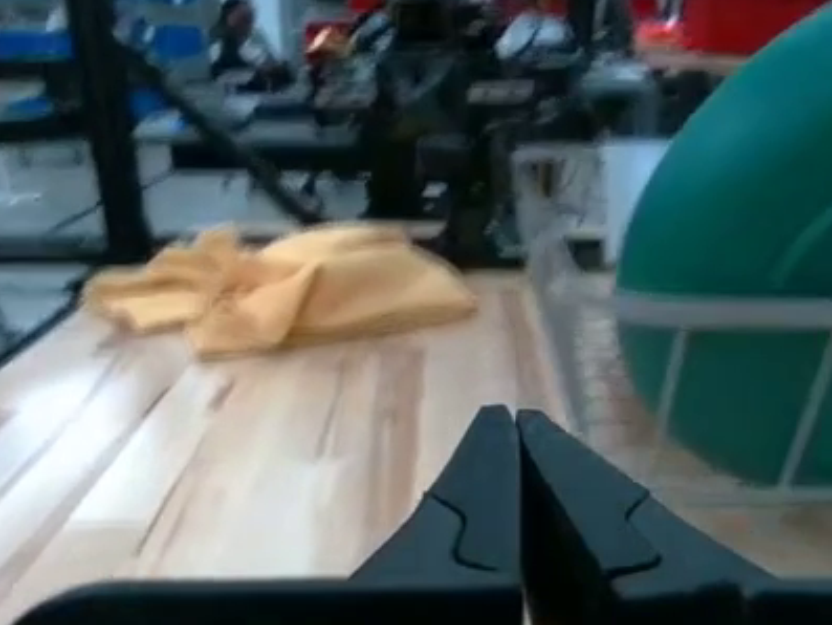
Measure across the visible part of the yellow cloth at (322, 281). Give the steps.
True size ≈ 33.8 cm
Endpoints: (89, 307), (451, 267)
Size in pixels = sqrt((451 - 89)^2 + (307 - 267)^2) = 364 px
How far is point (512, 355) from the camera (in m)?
0.552
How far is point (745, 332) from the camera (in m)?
0.271
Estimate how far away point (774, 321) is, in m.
0.258
